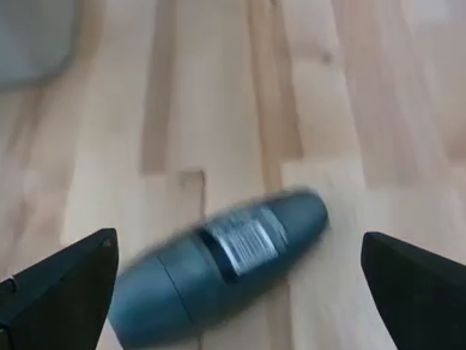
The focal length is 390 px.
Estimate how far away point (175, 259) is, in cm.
16.5
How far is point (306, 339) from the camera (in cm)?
17.7
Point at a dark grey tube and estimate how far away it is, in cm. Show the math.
Position in the image: (215, 267)
Edges: (110, 324), (326, 213)
Size in pixels = √((326 - 110)² + (324 - 213)²) = 243 px
True size ≈ 11.0 cm
Depth = focal length × true size / size in pixels = 390 × 11.0 / 243 = 17.7 cm
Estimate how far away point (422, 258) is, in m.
0.086
